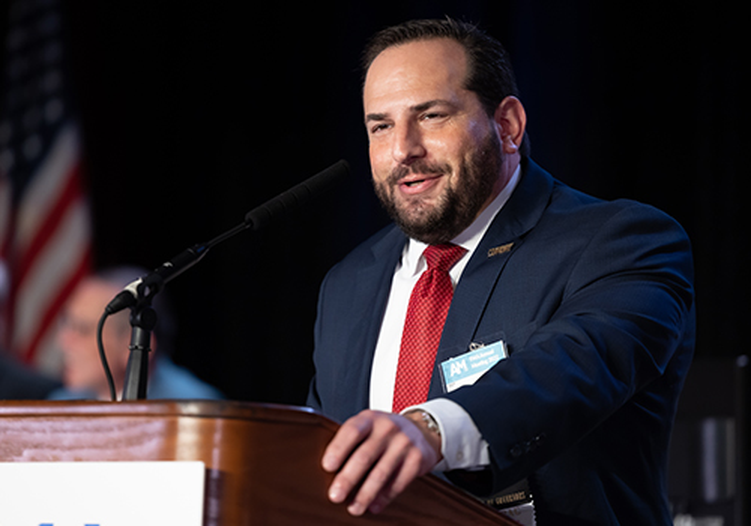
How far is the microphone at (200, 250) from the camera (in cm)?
315.2
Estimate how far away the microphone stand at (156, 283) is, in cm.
308.3
